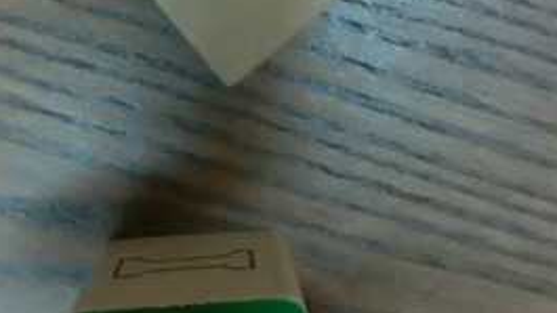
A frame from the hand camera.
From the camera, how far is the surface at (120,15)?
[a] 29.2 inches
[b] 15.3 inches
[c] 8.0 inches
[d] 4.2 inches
[d]
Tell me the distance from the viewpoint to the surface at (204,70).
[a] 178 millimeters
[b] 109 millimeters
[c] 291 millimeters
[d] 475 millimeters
[b]
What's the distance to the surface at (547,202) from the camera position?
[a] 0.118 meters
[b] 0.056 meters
[a]
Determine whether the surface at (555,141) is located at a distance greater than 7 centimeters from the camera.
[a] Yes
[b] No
[a]
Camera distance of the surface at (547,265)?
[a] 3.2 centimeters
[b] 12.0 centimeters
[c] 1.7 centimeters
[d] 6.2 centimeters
[b]
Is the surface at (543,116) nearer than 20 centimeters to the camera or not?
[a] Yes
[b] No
[a]
